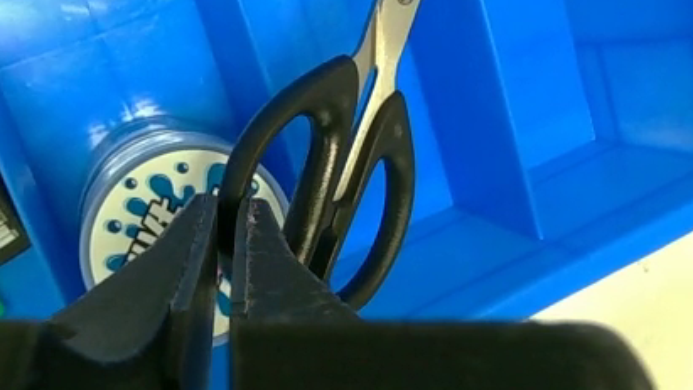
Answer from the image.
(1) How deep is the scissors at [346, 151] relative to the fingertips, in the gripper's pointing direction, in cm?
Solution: 2.1cm or so.
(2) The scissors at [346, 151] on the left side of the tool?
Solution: no
